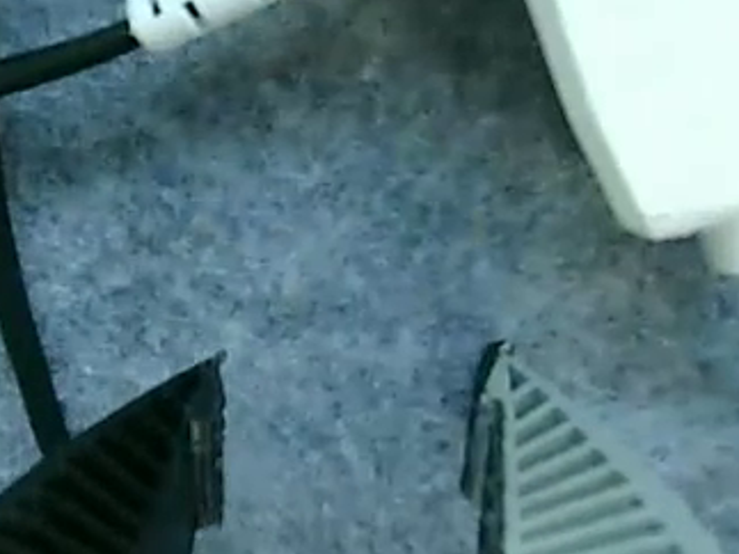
If I'm looking through this camera, how far away is pixel <406, 454> (meters)? Number only.
0.127
Which object has the greater depth, pixel <181, 458> or pixel <696, 97>?
pixel <181, 458>
Distance of pixel <531, 239> from the lens (meters)? Number only.
0.117
